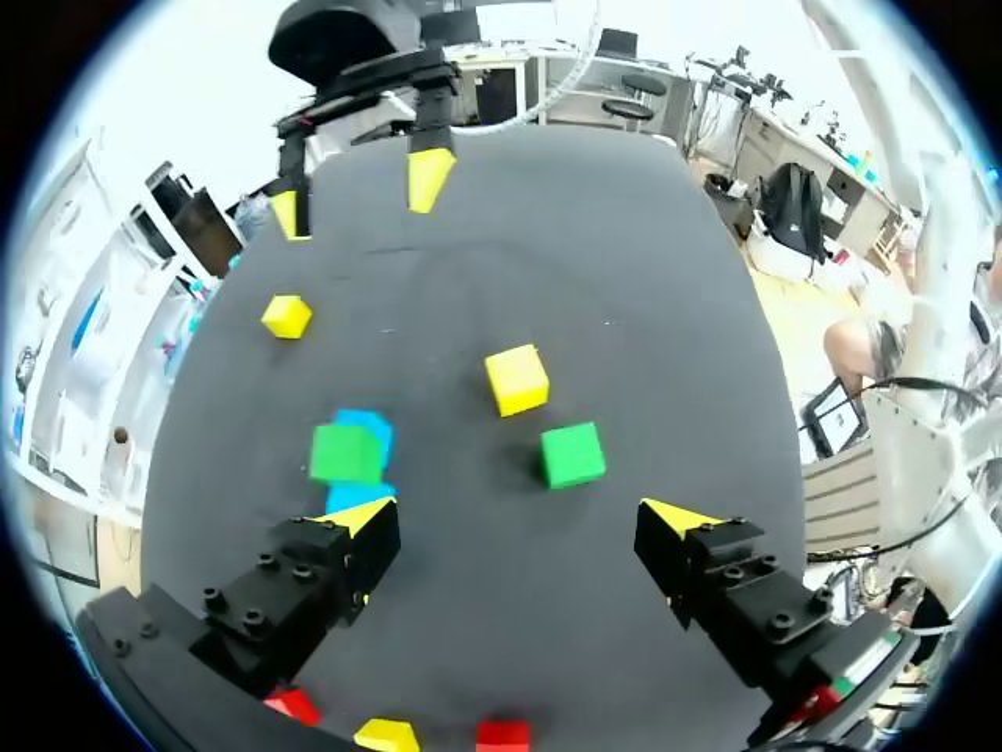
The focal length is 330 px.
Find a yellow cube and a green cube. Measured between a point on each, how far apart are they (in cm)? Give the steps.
Yellow cube: at (520, 383), depth ≈ 19.6 cm
Green cube: at (572, 450), depth ≈ 17.7 cm
Difference in the image plane ≈ 4.7 cm
Depth difference = 19.6 - 17.7 = 1.9 cm
Total distance = sqrt(difference in the image plane^2 + depth difference^2) = sqrt(4.7^2 + 1.9^2) = 5.1 cm
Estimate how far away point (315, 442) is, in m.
0.15
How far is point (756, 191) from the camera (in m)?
1.15
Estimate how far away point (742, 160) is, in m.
1.22
